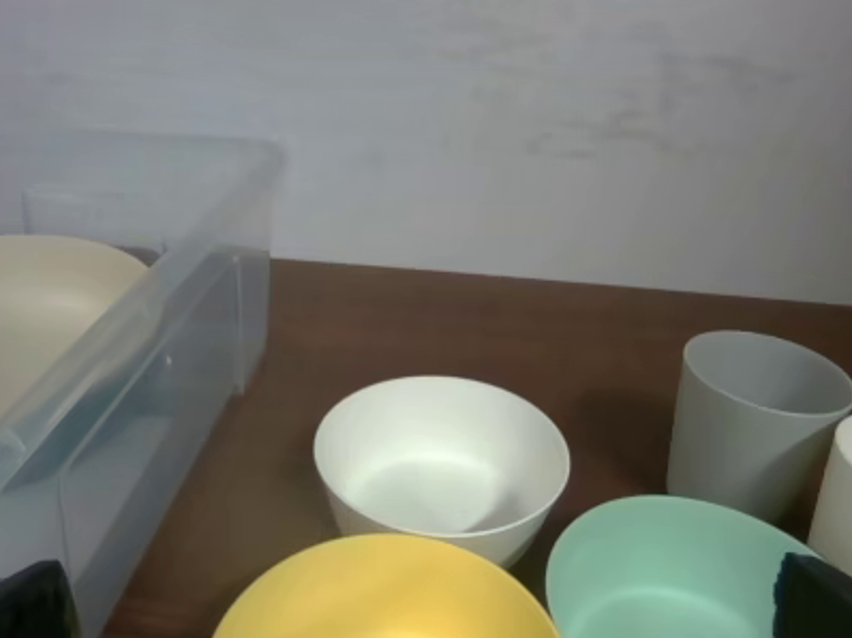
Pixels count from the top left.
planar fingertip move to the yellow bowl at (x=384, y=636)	Left by 1.1 cm and down by 15.2 cm
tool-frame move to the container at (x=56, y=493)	Left by 11.1 cm, down by 6.1 cm and forward by 10.5 cm
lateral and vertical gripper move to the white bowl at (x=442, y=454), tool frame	Right by 1.6 cm and down by 14.2 cm
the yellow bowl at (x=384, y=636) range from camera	27.9 cm
